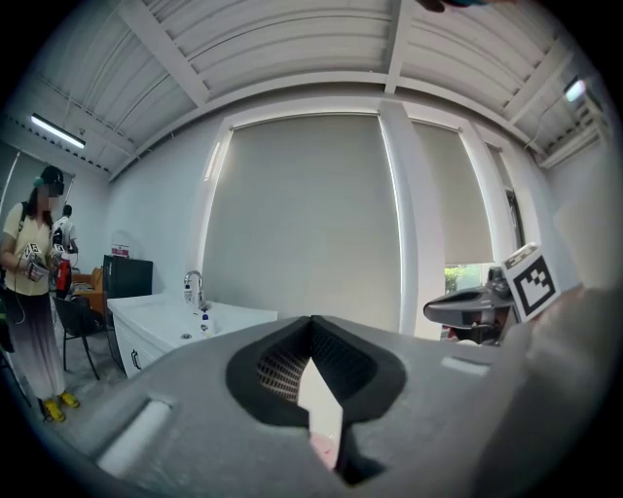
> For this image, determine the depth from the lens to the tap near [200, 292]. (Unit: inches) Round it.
roughly 31 in
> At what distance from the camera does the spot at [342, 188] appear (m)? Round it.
roughly 1.01 m
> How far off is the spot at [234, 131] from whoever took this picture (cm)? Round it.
roughly 126 cm
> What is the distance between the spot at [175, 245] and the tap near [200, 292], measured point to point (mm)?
roughly 556 mm
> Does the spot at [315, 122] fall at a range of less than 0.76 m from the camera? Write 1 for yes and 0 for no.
0
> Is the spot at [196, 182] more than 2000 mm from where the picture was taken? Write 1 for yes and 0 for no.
0
